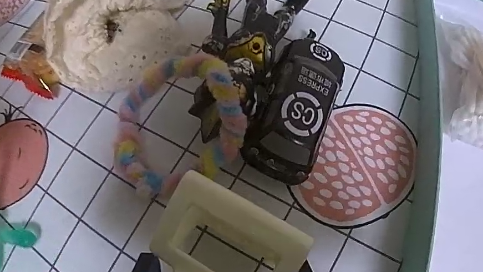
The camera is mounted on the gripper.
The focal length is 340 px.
Input: What distance is the black toy car located at x=296, y=100 from the camera at (inches)? Reply in plain English.
Output: Roughly 5.4 in.
Input: How wide is the black toy car located at x=296, y=100 where the fingers would close on it (inches)? Reply in plain English.
Output: 1.2 in wide.
